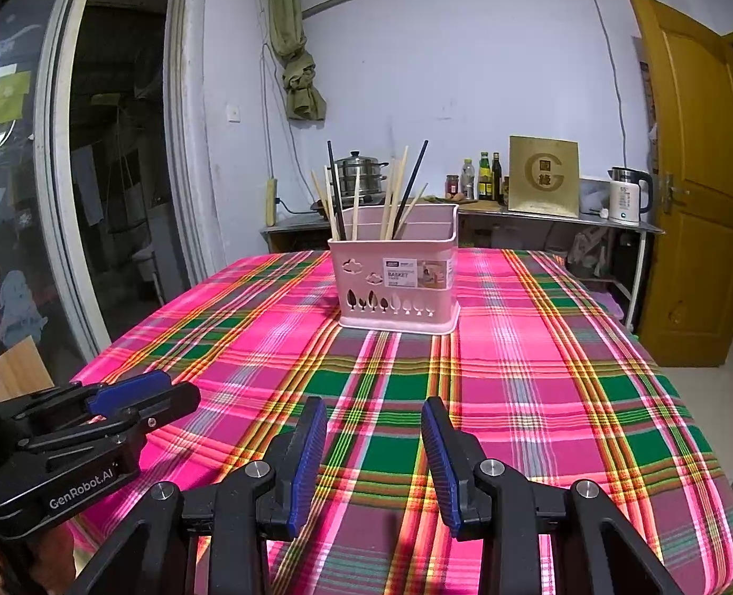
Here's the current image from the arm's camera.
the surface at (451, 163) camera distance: 1581 mm
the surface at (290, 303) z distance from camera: 507 mm
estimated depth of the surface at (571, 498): 58 mm
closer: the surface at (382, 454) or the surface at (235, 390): the surface at (382, 454)
